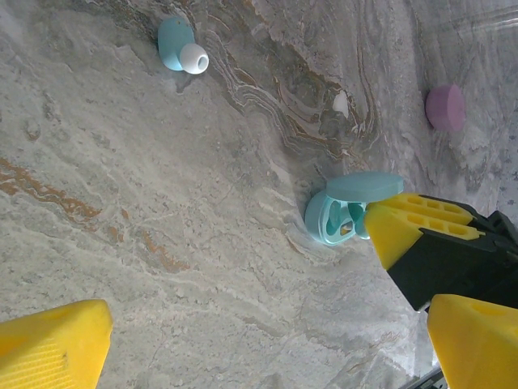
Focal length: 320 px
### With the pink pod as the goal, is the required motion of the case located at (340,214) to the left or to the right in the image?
Right

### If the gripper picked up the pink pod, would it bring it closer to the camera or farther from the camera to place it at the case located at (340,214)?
Closer

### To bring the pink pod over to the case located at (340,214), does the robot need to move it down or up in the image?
Down

